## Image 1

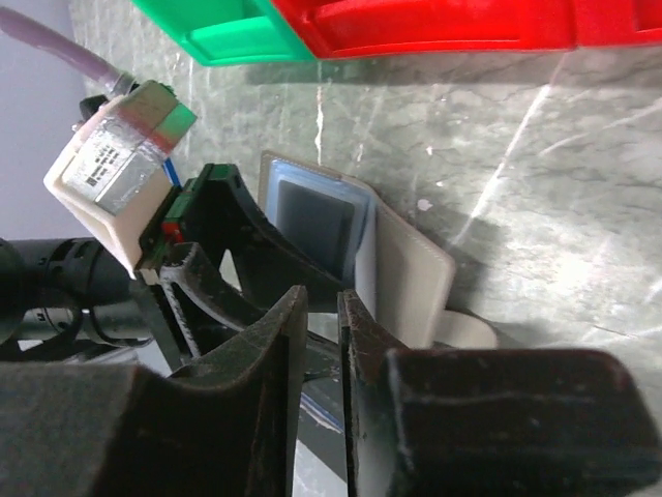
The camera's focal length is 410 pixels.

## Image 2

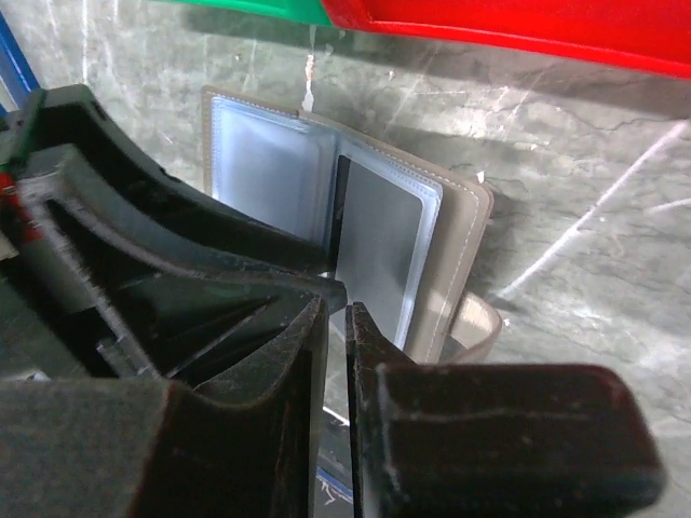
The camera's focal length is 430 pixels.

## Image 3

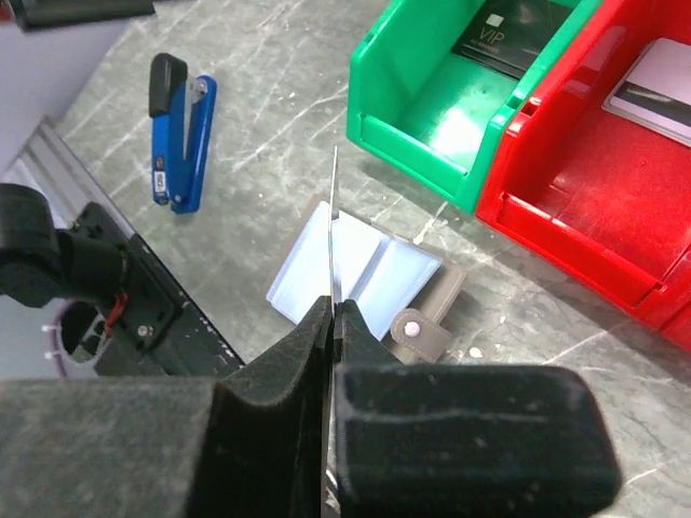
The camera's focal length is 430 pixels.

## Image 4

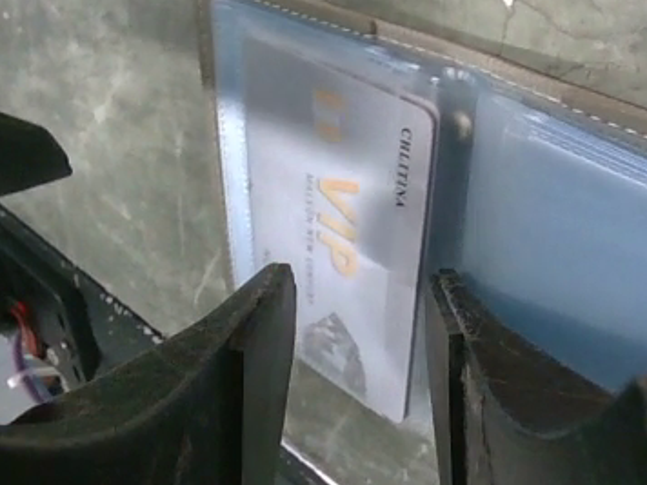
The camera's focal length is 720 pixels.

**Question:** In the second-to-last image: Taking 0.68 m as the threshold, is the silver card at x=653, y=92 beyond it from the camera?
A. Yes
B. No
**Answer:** B. No

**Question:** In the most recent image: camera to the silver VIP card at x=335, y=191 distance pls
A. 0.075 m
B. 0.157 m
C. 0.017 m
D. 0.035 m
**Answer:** B. 0.157 m

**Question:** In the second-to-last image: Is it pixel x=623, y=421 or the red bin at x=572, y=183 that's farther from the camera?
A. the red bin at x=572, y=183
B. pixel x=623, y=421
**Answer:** A. the red bin at x=572, y=183

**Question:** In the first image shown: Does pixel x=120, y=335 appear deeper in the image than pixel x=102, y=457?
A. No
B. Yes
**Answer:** B. Yes

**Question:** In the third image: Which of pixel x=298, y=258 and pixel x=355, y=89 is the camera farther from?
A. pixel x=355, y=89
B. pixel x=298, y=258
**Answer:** B. pixel x=298, y=258

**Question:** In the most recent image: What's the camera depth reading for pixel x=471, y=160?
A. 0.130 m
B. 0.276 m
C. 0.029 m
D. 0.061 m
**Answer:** A. 0.130 m

